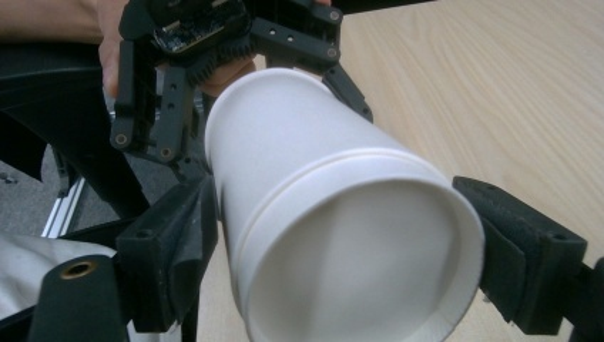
1. Find the depth of the white cup at 335,235.
~0.069 metres
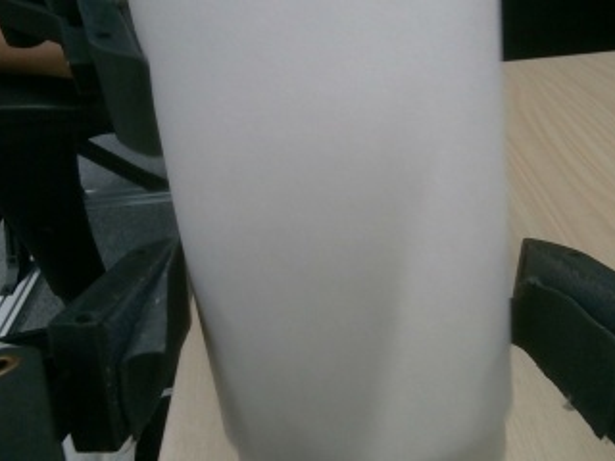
2. Find the depth of the cup wall at 337,239.
~0.067 metres
